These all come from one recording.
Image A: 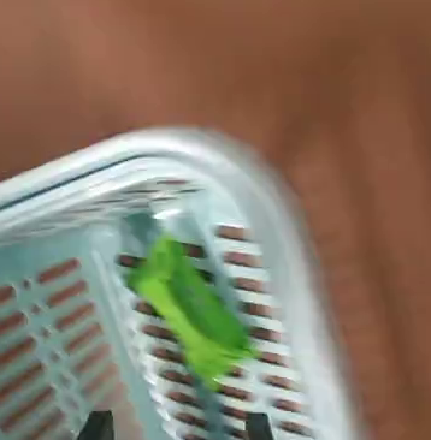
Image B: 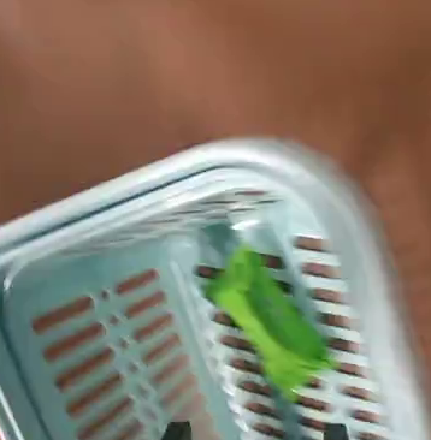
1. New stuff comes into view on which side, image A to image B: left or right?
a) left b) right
a
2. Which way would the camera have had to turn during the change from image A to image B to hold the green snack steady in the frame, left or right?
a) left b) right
b
